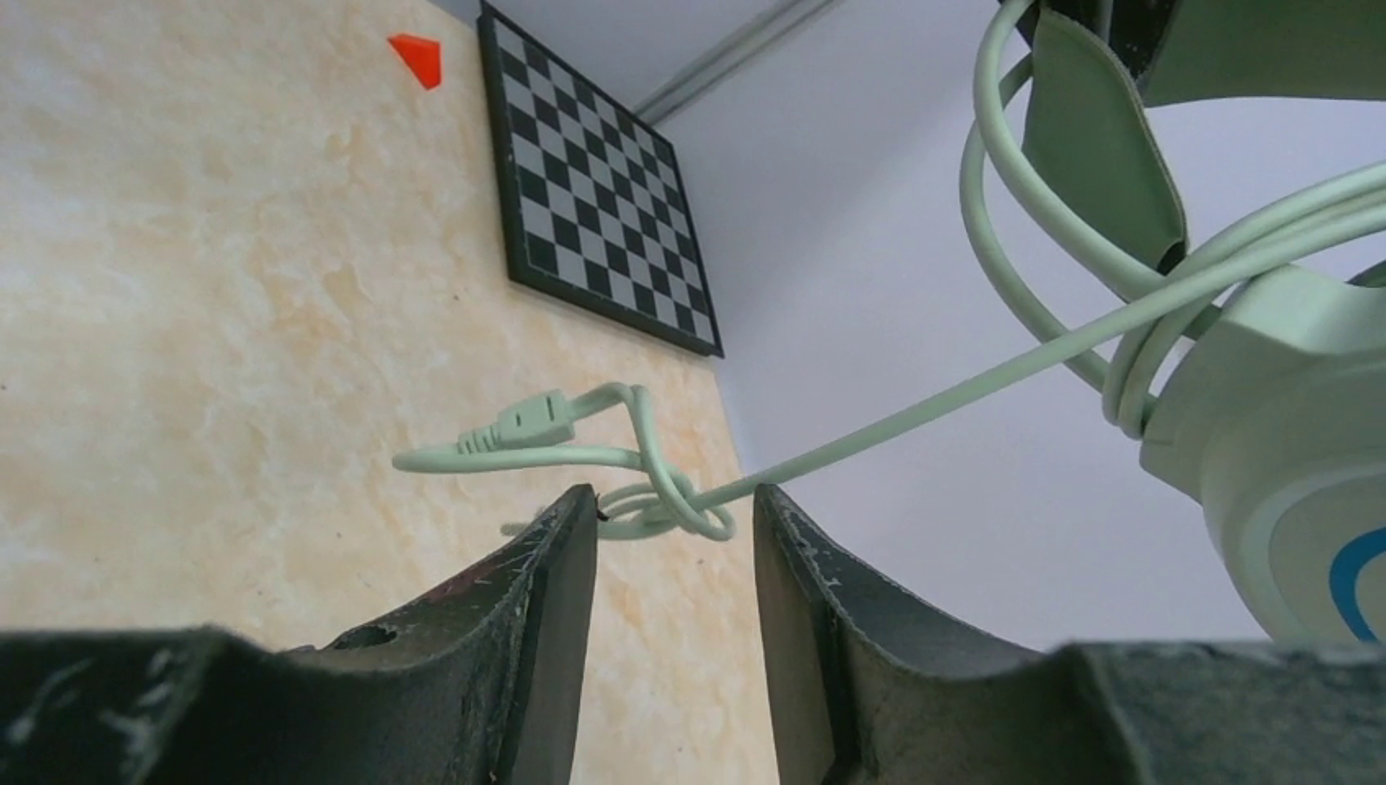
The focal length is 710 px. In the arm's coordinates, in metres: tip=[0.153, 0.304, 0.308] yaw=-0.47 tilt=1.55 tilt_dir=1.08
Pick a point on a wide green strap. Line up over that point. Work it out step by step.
Wide green strap: pixel (1089, 143)
Where the gripper would land: (96, 718)
Offset right in the image ~ 0.026 m
Offset up in the image ~ 0.073 m
Image right, in the arm's axes = (cos(yaw), sin(yaw)) = (cos(-0.47), sin(-0.47)) = (0.892, -0.453)
Image up, in the arm's axes = (-sin(yaw), cos(yaw)) = (0.453, 0.892)
Move = offset right * image right + offset up * image up = 0.026 * (0.892, -0.453) + 0.073 * (0.453, 0.892) = (0.056, 0.053) m
Target = tip + move = (0.153, 0.304) + (0.056, 0.053) = (0.209, 0.357) m
Length of the move = sqrt(0.056**2 + 0.053**2) = 0.077 m
Lined up to begin with (within 0.02 m)? 0.077 >= 0.02, so no
